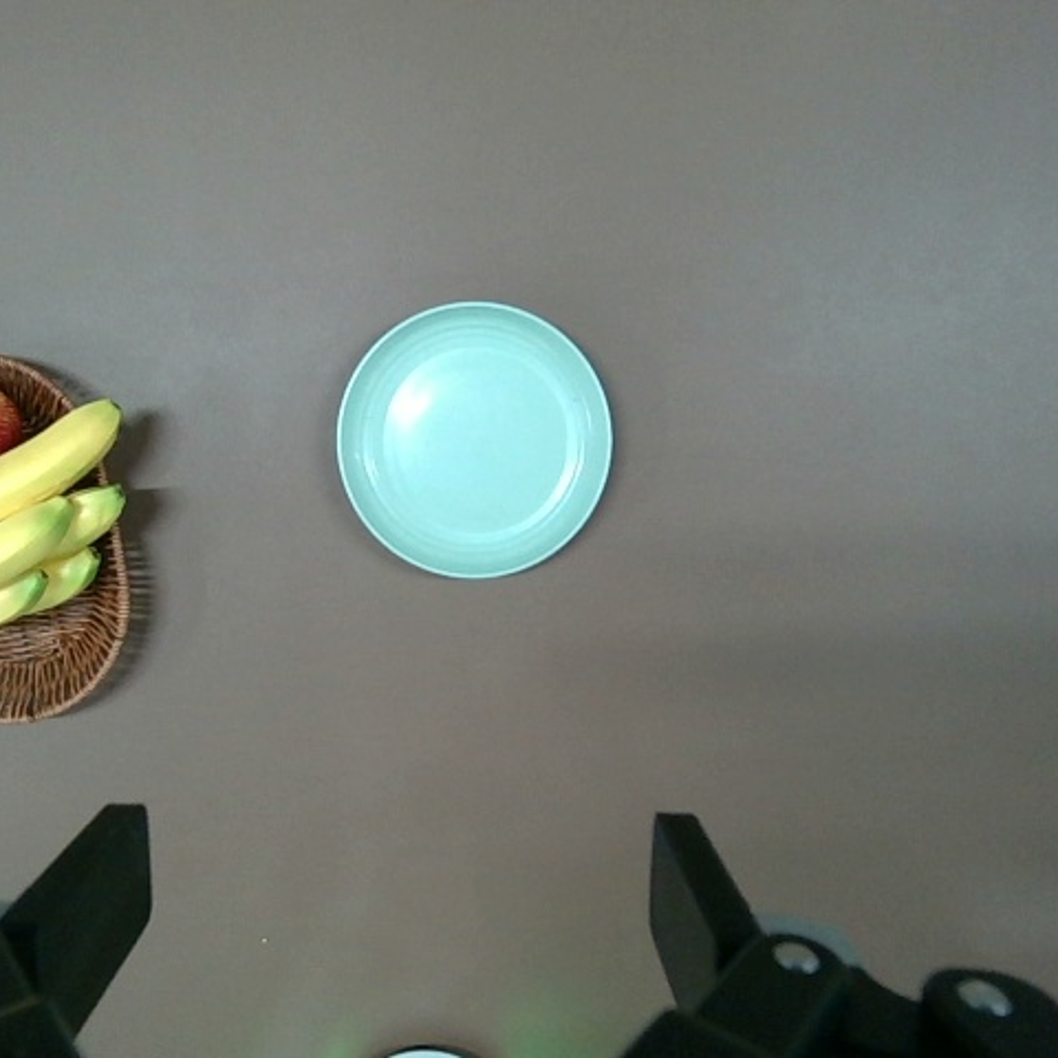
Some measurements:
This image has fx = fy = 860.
**Width across the plate at <477, 417>, please. Use cm. A rough figure will do. Leave out the unit.**
20

**For this image, determine the depth of the brown wicker basket. Use cm. A rough figure will do. Leave out the unit.**
66

